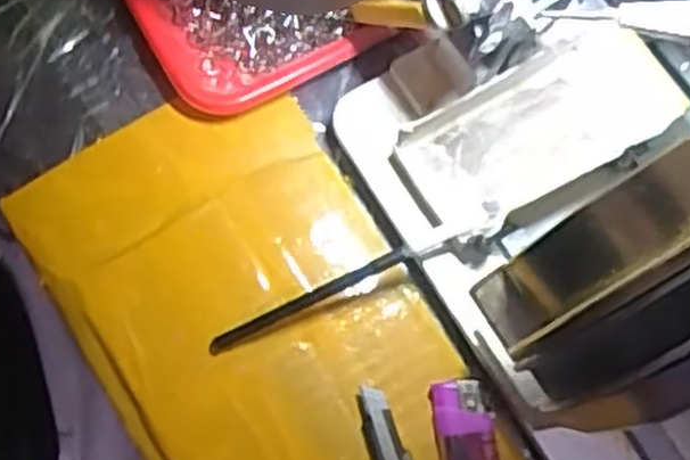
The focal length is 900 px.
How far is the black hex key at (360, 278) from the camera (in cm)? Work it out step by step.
Endpoints: (210, 342), (491, 226)
Actual size ≈ 12.5 cm
Size in pixels = √((491 - 210)² + (342 - 226)²) = 304 px
Distance = focal length · actual size / size in pixels = 900 · 12.5 / 304 = 37.0 cm
